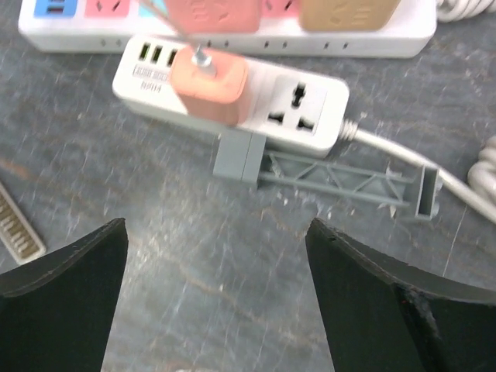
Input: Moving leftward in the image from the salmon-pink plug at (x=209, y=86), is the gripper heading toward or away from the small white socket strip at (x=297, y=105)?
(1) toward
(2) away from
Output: (2)
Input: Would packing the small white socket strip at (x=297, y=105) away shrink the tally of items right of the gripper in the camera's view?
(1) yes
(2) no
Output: (1)
